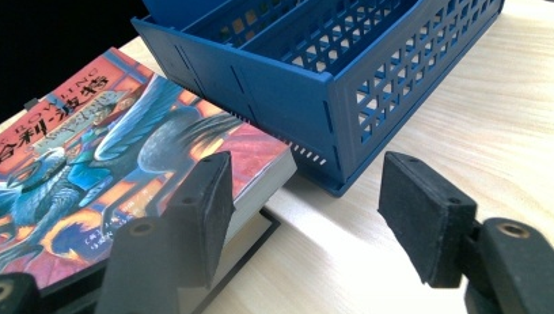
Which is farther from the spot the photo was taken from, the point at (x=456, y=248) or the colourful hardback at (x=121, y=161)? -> The colourful hardback at (x=121, y=161) lies farther out.
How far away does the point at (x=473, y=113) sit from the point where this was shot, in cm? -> Around 22.1 cm.
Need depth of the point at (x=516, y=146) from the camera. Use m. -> Depth: 0.195 m.
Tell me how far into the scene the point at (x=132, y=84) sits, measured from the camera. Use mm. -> The point at (x=132, y=84) sits about 238 mm away.
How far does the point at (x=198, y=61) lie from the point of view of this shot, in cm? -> Close to 24.2 cm.
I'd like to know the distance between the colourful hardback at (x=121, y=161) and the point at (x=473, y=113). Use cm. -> Around 25.2 cm.
